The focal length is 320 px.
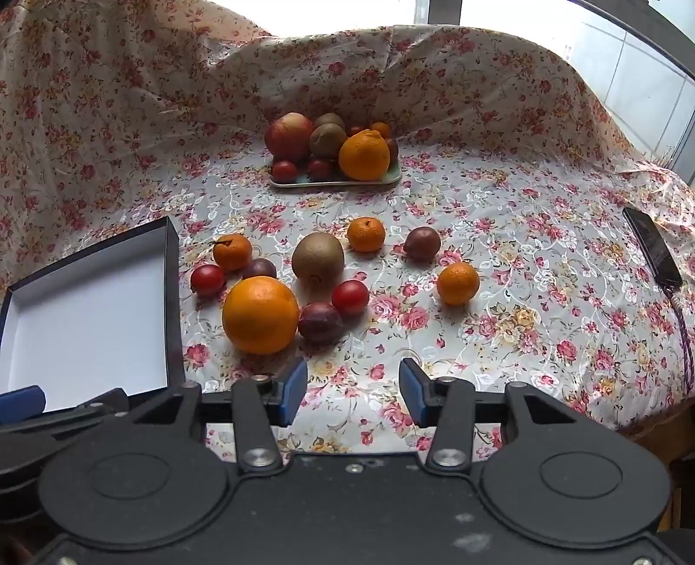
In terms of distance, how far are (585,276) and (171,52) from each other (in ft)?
2.301

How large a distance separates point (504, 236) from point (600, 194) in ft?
0.897

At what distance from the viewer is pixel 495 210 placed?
0.394 m

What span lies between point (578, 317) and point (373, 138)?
32.3cm

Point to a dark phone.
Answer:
[651,245]

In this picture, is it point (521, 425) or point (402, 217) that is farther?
point (402, 217)

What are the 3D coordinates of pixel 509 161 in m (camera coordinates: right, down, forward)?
(0.259, -0.211, 0.480)

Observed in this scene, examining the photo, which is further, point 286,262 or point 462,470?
point 286,262

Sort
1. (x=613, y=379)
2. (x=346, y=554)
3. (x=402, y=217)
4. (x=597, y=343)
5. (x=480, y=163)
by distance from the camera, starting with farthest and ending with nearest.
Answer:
1. (x=480, y=163)
2. (x=402, y=217)
3. (x=597, y=343)
4. (x=613, y=379)
5. (x=346, y=554)

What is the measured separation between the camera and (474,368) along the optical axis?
0.259 m

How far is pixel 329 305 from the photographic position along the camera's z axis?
27.9 centimetres

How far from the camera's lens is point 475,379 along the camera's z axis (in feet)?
0.813

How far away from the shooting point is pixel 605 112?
45.7 cm

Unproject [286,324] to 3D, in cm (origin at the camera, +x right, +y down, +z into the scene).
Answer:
(-5.6, 3.0, 25.1)

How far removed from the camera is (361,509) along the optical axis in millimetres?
44

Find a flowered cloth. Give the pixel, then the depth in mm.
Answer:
(499,243), 359 mm

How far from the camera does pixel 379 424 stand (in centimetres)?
22.7

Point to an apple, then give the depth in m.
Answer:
(288,137), 0.400 m

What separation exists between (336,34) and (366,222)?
340 millimetres

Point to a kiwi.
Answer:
[318,257]

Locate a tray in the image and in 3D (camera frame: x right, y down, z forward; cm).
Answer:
[335, 182], at (-2.8, -13.4, 40.8)

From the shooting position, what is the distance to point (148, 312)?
0.964 ft
